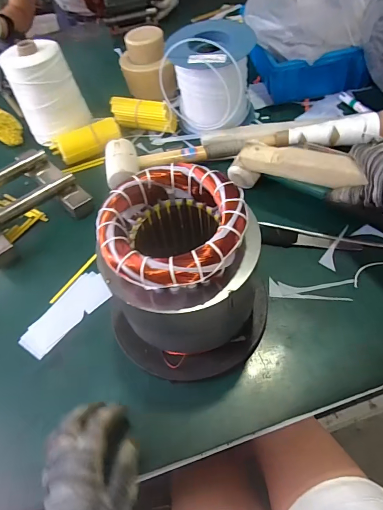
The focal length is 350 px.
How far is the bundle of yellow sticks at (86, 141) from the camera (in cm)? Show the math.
Opposite edges: (54, 149), (119, 126)
True size ≈ 12.7 cm
Size in pixels = sqrt((119 - 54)^2 + (149 - 126)^2) = 69 px
Distance from the camera = focal length * true size / size in pixels = 350 * 12.7 / 69 = 64.4 cm
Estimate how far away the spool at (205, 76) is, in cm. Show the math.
Opposite edges: (208, 20), (208, 131)
True size ≈ 20.0 cm
Size in pixels = 131 - 20 = 111 px
Distance from the camera = focal length * true size / size in pixels = 350 * 20.0 / 111 = 63.1 cm
